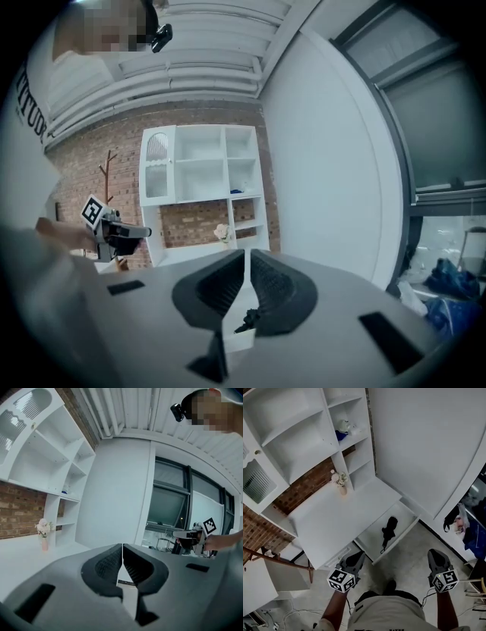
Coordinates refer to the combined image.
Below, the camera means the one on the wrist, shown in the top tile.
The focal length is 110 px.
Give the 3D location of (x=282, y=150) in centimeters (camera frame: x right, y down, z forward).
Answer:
(38.6, -46.7, 115.1)

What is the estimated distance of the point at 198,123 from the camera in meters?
1.166

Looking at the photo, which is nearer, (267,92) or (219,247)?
(219,247)

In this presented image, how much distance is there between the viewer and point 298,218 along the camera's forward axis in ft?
3.299

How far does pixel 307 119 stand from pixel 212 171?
3.167ft

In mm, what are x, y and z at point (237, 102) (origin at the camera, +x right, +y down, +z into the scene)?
(-106, -1256, 1329)

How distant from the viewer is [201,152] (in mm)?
1084

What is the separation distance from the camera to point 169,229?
1027 mm

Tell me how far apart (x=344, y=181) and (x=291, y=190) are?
0.538 metres

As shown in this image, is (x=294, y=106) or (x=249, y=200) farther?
(x=249, y=200)

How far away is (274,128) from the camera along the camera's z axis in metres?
1.218

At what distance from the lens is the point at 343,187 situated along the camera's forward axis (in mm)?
585

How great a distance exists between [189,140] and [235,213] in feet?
2.985

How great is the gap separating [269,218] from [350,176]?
3.131 feet

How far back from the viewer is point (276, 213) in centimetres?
136.8

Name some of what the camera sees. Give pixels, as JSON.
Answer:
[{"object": "drawer", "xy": [235, 339]}, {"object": "umbrella", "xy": [248, 321]}]

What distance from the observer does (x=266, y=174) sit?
4.449 ft

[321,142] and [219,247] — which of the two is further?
[219,247]
